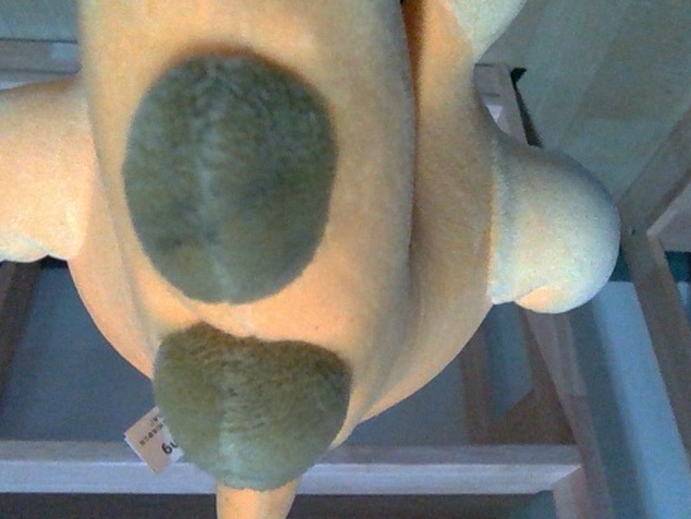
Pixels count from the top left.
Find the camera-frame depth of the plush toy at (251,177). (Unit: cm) 5.6cm
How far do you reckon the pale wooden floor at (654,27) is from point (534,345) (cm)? 43.2cm
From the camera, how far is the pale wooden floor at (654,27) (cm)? 70.9cm
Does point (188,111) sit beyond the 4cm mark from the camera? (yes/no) Yes
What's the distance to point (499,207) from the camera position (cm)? 13.1cm
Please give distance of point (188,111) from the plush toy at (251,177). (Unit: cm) 0.8cm
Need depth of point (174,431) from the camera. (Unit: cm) 7.1cm
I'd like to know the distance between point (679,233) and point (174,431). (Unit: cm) 106.6cm
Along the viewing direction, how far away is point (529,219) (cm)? 13.4cm
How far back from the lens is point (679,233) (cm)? 97.2cm
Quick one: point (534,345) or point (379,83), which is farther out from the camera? Point (534,345)
